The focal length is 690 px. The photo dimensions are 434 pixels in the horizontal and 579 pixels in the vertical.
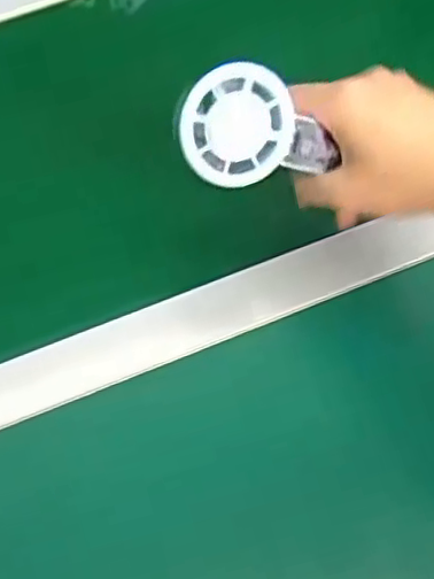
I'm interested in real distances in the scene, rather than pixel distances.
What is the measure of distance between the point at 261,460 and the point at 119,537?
0.590 feet

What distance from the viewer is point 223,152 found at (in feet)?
1.270

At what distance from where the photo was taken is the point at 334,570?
2.318 ft

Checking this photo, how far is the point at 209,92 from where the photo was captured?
379 mm

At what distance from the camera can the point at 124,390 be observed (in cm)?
76.5

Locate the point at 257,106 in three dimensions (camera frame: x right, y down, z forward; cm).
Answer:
(1.8, -8.9, 38.3)

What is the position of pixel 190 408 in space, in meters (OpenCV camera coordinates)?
(-0.031, 0.135, 0.768)

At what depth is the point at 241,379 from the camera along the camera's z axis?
763 millimetres

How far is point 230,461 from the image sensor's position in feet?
2.487

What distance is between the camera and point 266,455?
0.750 meters

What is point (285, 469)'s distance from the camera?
742mm

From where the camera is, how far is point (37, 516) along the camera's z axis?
718 millimetres

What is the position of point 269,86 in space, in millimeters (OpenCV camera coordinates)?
(24, -98, 381)
